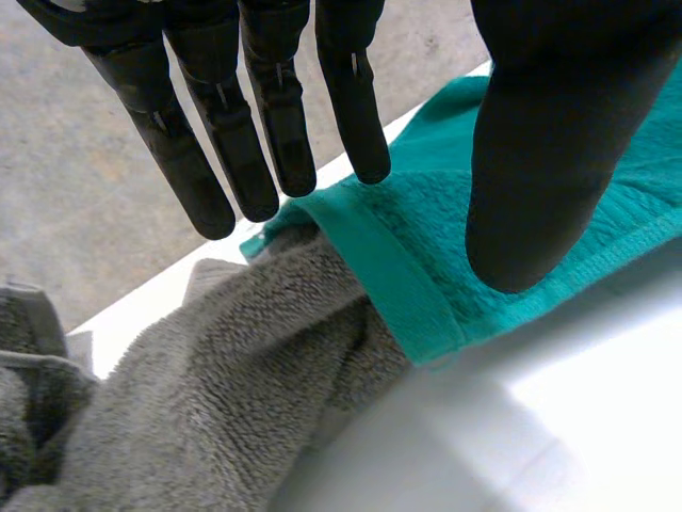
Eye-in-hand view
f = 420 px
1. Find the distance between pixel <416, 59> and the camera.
Approximately 0.678 metres.
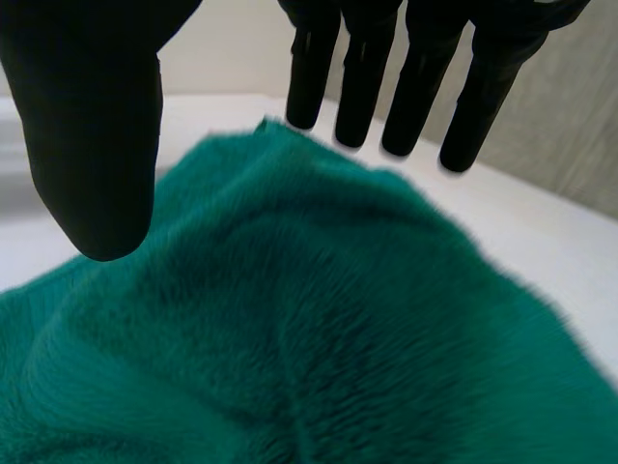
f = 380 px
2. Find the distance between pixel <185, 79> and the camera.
Approximately 0.795 metres.
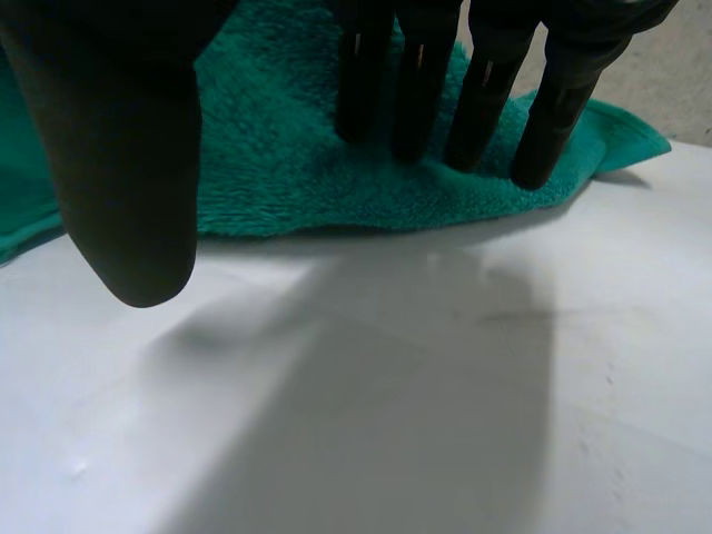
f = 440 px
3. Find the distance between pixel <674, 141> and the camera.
Approximately 0.527 metres.
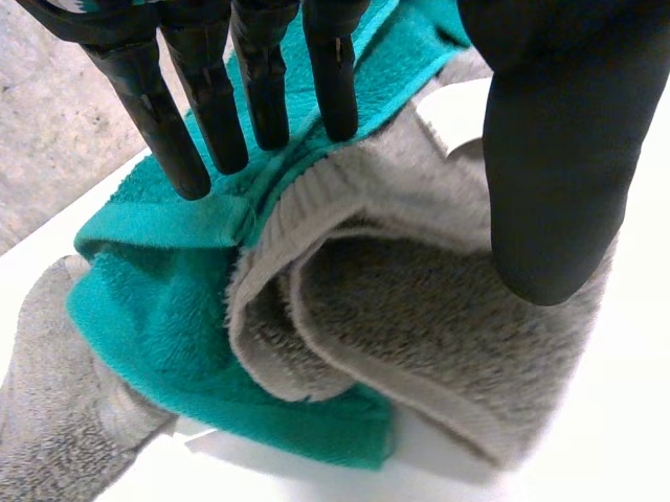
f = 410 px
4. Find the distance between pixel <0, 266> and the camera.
Approximately 0.540 metres.
